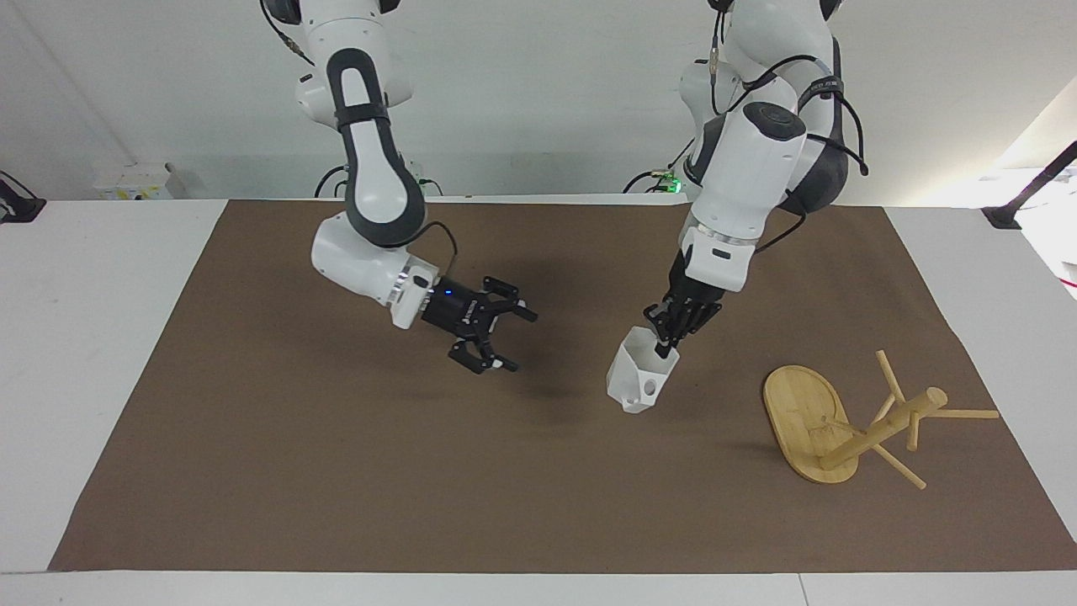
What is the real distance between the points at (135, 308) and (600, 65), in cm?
138.4
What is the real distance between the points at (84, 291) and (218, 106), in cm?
88.9
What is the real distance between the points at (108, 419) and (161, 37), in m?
1.195
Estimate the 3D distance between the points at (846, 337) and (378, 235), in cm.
91.6
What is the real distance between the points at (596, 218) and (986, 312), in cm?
84.3
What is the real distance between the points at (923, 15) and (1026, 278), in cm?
88.9
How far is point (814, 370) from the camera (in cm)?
97.7
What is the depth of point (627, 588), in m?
0.771
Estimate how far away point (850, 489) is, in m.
0.860
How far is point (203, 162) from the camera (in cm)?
186.1
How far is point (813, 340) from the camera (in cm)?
102.5
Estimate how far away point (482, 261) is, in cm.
114.0
